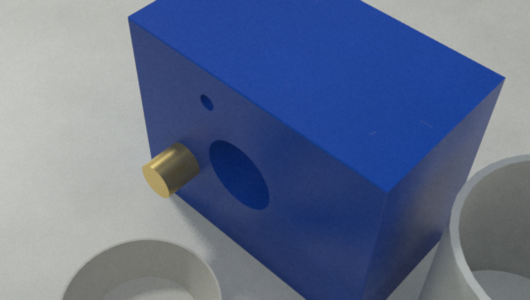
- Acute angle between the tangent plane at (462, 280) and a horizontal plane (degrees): 89
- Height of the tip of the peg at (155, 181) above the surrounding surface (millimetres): 18
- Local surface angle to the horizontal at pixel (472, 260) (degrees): 90
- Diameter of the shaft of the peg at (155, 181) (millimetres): 18
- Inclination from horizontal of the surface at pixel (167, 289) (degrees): 0
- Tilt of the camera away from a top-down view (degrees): 41
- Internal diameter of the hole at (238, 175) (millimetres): 35
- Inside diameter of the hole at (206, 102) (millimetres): 7
